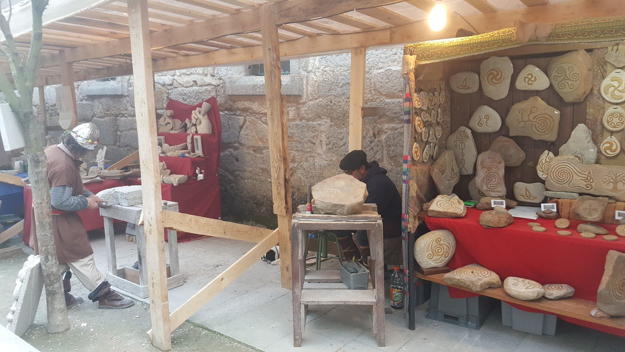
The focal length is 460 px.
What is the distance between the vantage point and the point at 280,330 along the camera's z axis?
3.63m

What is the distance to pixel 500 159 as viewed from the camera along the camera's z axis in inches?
154

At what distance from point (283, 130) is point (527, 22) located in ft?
6.68

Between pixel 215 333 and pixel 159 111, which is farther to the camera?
pixel 159 111

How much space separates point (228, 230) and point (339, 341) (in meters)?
1.26

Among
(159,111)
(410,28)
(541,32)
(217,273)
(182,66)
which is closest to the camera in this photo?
(541,32)

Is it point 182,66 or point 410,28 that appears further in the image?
point 182,66

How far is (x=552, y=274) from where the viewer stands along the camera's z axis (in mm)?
3217

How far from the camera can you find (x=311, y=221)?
3295mm

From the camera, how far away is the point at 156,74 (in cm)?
752

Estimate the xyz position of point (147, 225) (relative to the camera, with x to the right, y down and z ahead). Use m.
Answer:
(-1.19, 0.36, 3.31)

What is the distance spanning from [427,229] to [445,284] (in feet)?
1.91

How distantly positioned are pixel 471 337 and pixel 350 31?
115 inches

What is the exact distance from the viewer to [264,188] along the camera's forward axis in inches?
261

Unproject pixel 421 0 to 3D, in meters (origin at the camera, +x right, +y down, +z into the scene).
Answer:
(0.79, -1.27, 3.33)

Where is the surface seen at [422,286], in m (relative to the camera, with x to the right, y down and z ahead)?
(0.93, 0.93, 3.89)

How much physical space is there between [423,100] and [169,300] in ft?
9.45

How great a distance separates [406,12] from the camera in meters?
3.86

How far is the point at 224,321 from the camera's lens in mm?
3795

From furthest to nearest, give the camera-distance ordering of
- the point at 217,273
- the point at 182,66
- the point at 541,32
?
the point at 182,66 > the point at 217,273 > the point at 541,32

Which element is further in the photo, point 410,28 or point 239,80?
point 239,80

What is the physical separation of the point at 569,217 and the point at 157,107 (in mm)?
6033

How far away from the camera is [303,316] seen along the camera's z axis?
11.4 ft
